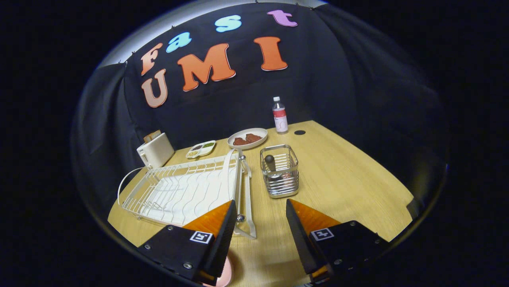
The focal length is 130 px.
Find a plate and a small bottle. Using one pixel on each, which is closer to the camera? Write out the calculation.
Plate: pixel (260, 132), depth ≈ 64.7 cm
Small bottle: pixel (278, 109), depth ≈ 55.9 cm
Comparison: 55.9 < 64.7
Answer: small bottle
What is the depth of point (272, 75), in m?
0.625
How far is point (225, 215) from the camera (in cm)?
10.4
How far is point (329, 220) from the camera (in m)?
0.083
